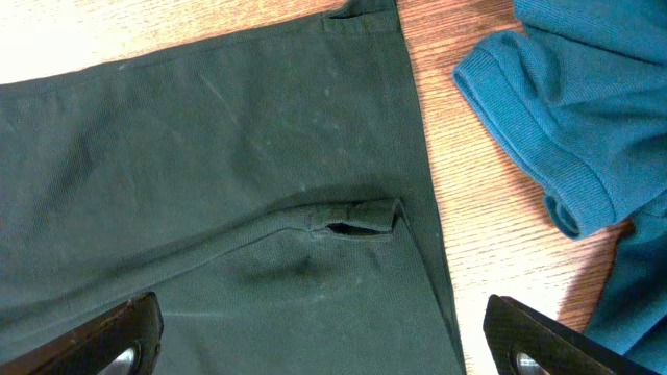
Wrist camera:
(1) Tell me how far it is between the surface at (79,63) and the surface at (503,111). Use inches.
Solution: 9.7 inches
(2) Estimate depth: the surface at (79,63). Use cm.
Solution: 19.9 centimeters
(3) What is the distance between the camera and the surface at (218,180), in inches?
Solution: 7.9 inches
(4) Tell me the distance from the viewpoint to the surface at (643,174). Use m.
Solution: 0.169 meters
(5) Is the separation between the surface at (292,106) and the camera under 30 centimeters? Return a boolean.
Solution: true
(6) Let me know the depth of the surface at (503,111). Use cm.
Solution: 18.6 centimeters
